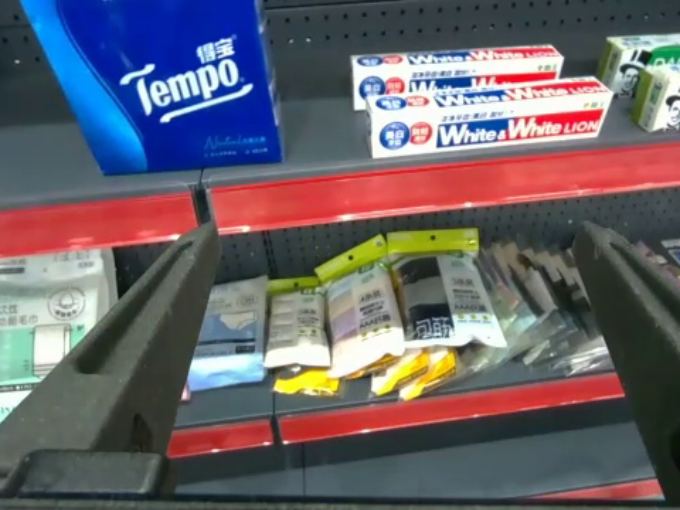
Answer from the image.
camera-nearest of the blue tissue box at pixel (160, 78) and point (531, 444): blue tissue box at pixel (160, 78)
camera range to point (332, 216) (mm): 401
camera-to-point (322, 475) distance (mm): 982
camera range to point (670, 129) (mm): 414
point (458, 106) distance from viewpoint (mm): 378
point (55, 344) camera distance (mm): 702
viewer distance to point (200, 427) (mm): 688
